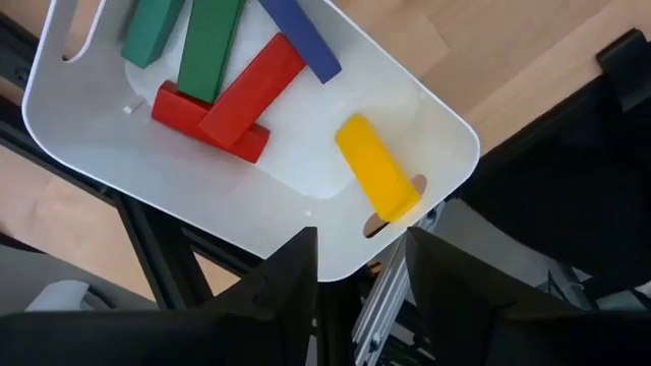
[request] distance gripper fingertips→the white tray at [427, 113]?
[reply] approx. 15 cm
